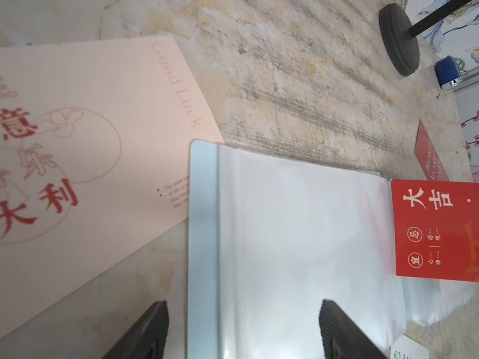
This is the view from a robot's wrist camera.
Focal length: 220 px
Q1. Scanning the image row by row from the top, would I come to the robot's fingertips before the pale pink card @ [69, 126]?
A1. No.

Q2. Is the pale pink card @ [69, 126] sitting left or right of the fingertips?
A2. Left, no doubt.

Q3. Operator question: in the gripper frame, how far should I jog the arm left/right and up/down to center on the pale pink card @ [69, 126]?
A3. Go 7.6 centimetres to the left and 6.8 centimetres up.

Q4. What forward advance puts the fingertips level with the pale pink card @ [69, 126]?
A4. Approximately 3.3 centimetres.

